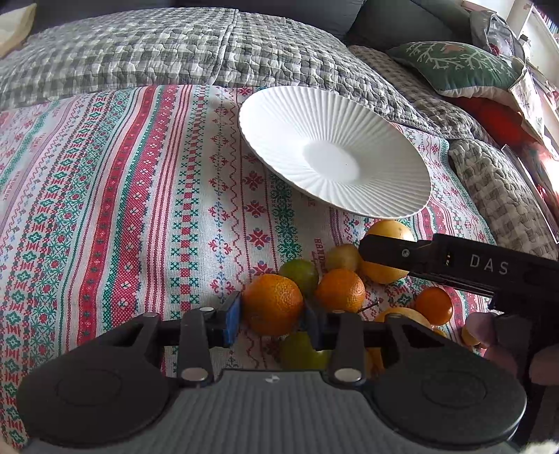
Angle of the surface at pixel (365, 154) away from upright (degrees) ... 65
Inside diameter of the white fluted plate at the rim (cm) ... 20
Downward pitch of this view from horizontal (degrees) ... 52
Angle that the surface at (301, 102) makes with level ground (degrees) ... 29
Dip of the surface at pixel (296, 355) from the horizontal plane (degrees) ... 31
